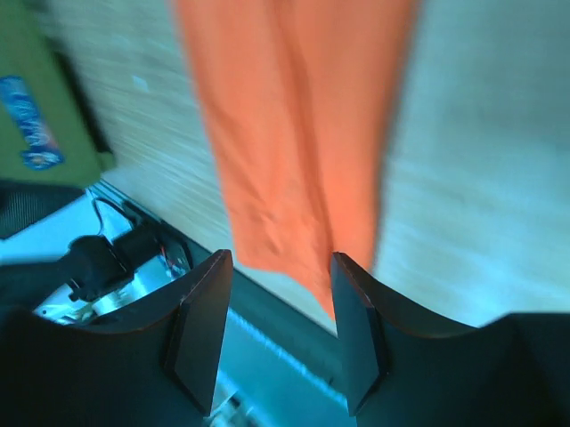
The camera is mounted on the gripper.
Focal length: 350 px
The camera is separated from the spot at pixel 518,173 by 17 cm.
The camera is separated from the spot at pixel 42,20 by 50 cm.
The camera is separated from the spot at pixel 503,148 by 17 cm.
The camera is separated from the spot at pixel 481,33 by 15 cm.
